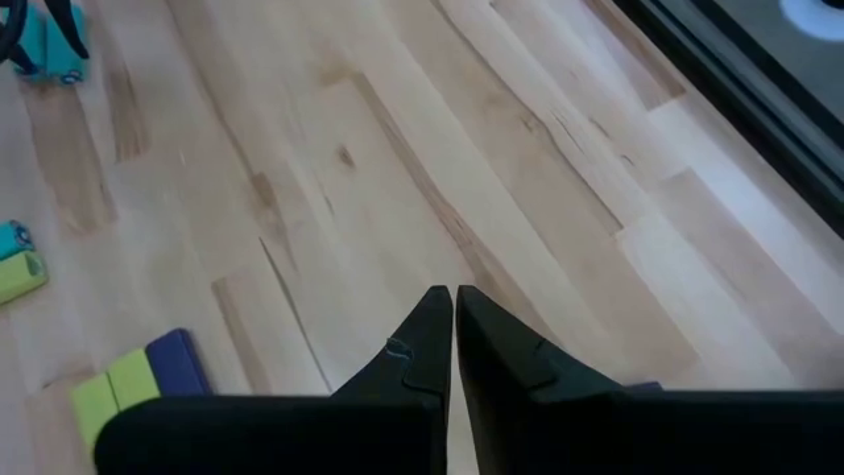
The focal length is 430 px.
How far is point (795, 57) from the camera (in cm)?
137.2
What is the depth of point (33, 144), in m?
0.34
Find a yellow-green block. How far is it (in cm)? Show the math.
Position in the image: (133, 384)
Opposite edges: (112, 386), (151, 371)
Size in pixels = √((151 − 112)² + (386 − 371)²) = 42 px
Physical size ≈ 2.5 cm
Distance = focal length × physical size ÷ size in pixels = 430 × 2.5 ÷ 42 = 25.6 cm
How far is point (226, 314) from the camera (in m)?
0.29
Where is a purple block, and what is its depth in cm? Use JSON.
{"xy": [172, 354], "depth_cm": 27.2}
